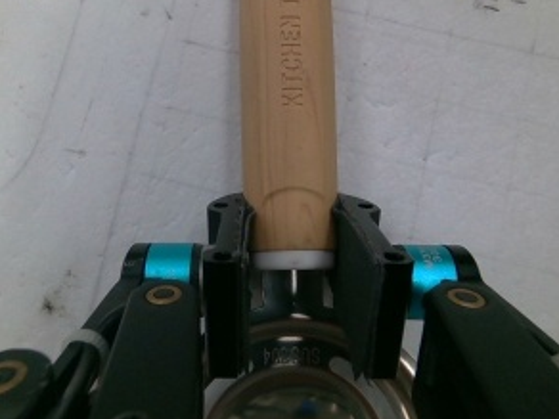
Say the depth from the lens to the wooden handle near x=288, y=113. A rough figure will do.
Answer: Roughly 3 inches.
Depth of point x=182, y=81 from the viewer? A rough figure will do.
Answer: Roughly 4 inches.
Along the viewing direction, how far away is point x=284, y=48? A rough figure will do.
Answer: Roughly 3 inches.
